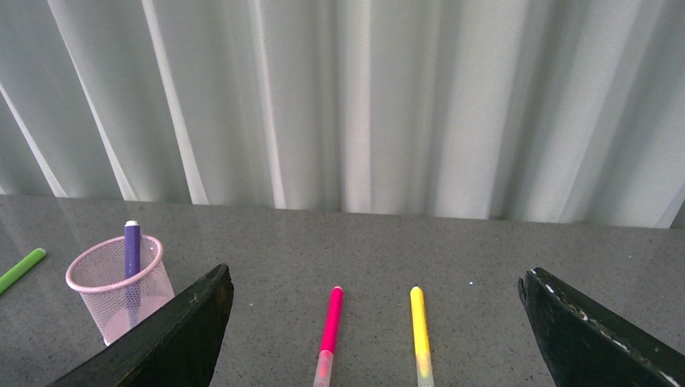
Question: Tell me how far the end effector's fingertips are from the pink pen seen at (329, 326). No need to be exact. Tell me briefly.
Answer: Measured from the fingertips, the pink pen seen at (329, 326) is 34cm away.

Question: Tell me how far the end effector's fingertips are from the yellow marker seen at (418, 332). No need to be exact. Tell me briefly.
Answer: Measured from the fingertips, the yellow marker seen at (418, 332) is 34cm away.

